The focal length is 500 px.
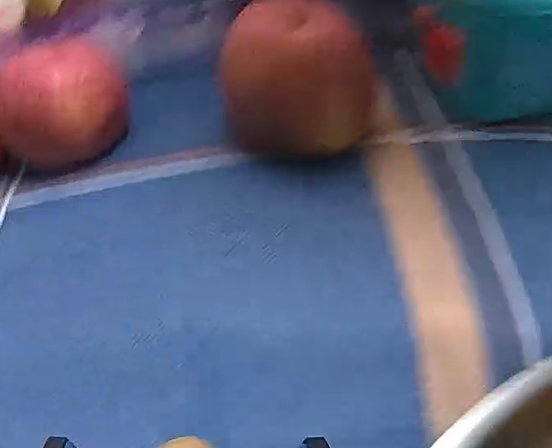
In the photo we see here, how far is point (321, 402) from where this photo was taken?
0.545ft

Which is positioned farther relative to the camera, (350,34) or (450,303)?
(350,34)

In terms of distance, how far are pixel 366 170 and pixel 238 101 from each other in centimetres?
6.6

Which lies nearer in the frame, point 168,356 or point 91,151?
point 168,356

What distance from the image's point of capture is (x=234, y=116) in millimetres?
233

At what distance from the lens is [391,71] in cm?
28.9

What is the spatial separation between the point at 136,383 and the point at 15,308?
0.075m

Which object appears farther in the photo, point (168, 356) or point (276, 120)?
point (276, 120)

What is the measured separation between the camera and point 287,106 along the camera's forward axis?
8.41 inches

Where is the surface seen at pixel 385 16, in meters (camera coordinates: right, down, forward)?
(0.071, -0.130, 0.289)

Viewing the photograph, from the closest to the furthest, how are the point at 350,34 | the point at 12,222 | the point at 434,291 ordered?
the point at 434,291
the point at 350,34
the point at 12,222

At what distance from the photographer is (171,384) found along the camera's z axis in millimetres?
176

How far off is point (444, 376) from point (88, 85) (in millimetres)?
208

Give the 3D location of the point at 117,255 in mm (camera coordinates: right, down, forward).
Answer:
(-71, 13, 215)

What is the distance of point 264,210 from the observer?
22.3 cm

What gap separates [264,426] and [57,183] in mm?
171

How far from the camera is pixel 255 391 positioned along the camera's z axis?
0.171 metres

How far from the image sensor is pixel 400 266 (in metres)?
0.196

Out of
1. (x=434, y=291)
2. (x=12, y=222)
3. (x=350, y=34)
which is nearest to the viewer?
(x=434, y=291)

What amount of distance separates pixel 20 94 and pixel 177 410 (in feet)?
0.580

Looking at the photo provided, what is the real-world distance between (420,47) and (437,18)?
0.038 metres

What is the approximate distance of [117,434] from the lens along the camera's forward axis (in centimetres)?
16.6

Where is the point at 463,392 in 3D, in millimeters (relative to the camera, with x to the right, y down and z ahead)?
(68, 56, 162)
